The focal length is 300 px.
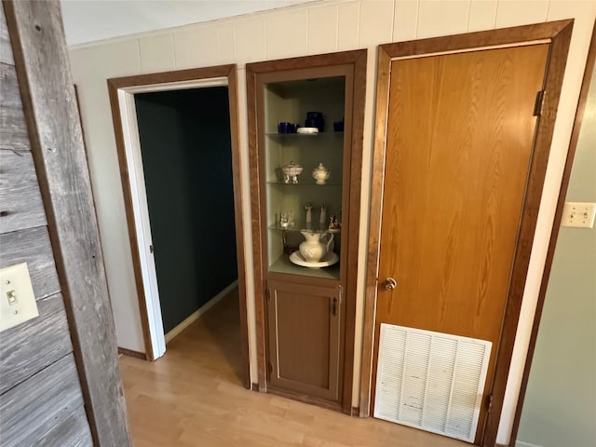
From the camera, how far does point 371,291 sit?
5.35ft

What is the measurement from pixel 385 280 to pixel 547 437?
1.17 m

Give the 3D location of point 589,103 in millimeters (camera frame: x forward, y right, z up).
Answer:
(1211, 1184, 487)

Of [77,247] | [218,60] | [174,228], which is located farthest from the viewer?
[174,228]

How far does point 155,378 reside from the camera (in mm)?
2182

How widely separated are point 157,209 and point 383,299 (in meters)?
1.84

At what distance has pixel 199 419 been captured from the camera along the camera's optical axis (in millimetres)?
1846

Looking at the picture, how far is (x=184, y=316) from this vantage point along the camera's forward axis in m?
2.81

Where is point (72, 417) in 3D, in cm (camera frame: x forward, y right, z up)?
(71, -54, -47)

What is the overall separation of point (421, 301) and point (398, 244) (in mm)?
330

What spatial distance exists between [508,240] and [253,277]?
136cm

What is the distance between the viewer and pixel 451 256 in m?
1.48

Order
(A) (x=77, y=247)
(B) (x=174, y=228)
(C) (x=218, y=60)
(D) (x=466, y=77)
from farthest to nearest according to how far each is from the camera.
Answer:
(B) (x=174, y=228), (C) (x=218, y=60), (D) (x=466, y=77), (A) (x=77, y=247)

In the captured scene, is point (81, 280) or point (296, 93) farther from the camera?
point (296, 93)

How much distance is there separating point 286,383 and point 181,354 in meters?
1.00

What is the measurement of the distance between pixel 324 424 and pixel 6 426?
1.64 m

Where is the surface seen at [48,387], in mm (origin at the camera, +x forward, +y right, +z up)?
(656, -549, -362)

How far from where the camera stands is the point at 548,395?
1512 mm

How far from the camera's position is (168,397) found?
202 centimetres

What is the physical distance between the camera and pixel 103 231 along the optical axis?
2186 mm

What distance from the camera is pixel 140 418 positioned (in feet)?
6.10

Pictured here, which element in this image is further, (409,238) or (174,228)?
(174,228)
